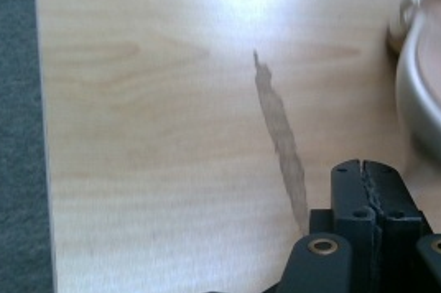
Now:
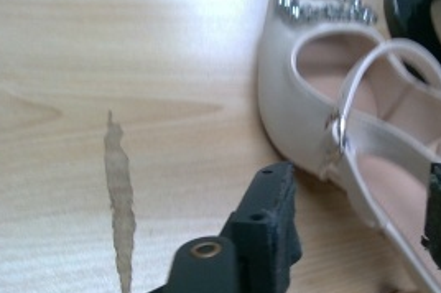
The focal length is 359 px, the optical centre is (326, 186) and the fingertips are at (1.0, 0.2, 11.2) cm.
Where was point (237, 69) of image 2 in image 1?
[366, 13]
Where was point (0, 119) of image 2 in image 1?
[154, 57]
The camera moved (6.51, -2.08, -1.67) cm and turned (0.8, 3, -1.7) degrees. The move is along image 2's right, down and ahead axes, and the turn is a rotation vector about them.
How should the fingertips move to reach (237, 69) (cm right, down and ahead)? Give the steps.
In image 1: (366, 13)
Lens distortion: small
Corrected for the turn = (366, 13) rotated by (-0.8, -3, 1.7) degrees = (352, 21)
Disparity in x = 352 - 237 = 115 px
Pixels from centre = 352 - 326 = 26 px
Depth = (focal length * move right - pixels from centre * move ahead) / disparity = (359 * 6.51 - 26 * (-1.67)) / 115 = (2337.09 - (-43.42)) / 115 = 2380.51 / 115 = 20.7 cm
Right of the camera = (x - centre x) * depth / focal length = (237 - 326) * 20.7 / 359 = -5.1 cm
Down from the camera = (y - centre y) * depth / focal length = (69 - 186) * 20.7 / 359 = -6.7 cm
Offset = (right, down, depth) - fingertips = (-5.1, -6.7, 20.7) - (1.0, 0.2, 11.2) = (-6.1, -6.9, 9.5) cm
Is that point where the fingertips would close? no
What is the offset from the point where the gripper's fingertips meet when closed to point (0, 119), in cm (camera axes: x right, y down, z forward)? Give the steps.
In image 1: (154, 57)
Lens distortion: small
Corrected for the turn = (154, 57) rotated by (-0.8, -3, 1.7) degrees = (135, 54)
Disparity in x = 135 - 0 = 135 px
Pixels from centre = 135 - 326 = -191 px
Depth = (focal length * move right - pixels from centre * move ahead) / disparity = (359 * 6.51 - (-191) * (-1.67)) / 135 = (2337.09 - 318.97) / 135 = 2018.12 / 135 = 14.9 cm
Right of the camera: about -13.7 cm
Down from the camera: about -2.8 cm
Offset = (right, down, depth) - fingertips = (-13.7, -2.8, 14.9) - (1.0, 0.2, 11.2) = (-14.7, -3.0, 3.7) cm
Is that point where the fingertips would close? no
